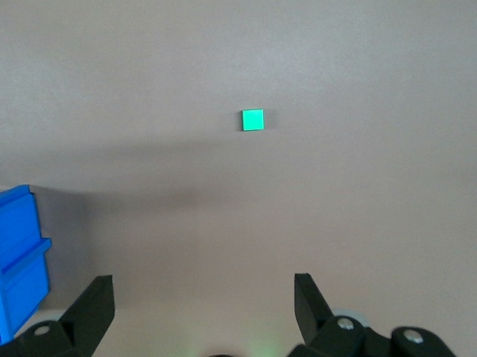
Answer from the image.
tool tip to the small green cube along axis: 39.0cm
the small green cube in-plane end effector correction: right 6.5cm, then up 9.5cm
